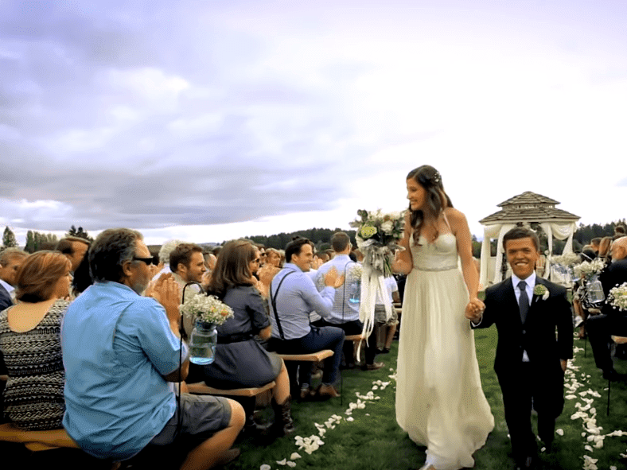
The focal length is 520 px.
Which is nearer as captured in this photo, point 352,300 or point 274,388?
point 274,388

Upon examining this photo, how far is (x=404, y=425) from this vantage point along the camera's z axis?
5181mm

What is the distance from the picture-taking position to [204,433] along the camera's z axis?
391 cm

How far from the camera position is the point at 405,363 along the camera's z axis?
503 centimetres

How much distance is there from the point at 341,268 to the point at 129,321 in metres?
5.56

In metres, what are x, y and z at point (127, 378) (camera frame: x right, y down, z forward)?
(-1.23, 0.96, 3.47)

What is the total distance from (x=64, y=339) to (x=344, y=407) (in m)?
4.28

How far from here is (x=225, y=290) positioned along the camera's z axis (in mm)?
5626

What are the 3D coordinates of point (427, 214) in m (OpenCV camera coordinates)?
(1.07, -0.19, 4.78)

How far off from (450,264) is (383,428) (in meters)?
2.33

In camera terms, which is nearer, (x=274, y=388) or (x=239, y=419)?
(x=239, y=419)

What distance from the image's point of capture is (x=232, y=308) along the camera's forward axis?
5.50 m

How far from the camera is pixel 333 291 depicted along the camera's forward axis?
8.77m

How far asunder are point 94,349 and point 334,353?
173 inches

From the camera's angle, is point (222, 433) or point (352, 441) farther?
point (352, 441)

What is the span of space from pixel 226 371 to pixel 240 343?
310 mm

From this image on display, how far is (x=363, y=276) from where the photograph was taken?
17.5 ft

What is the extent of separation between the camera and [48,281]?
158 inches

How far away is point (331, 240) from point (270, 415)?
3.66 metres

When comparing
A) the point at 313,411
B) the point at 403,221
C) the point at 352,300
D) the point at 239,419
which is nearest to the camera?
the point at 239,419

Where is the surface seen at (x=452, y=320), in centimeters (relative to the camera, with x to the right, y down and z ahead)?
(128, 78, 469)

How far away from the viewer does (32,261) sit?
160 inches

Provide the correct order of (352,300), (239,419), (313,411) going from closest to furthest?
(239,419)
(313,411)
(352,300)
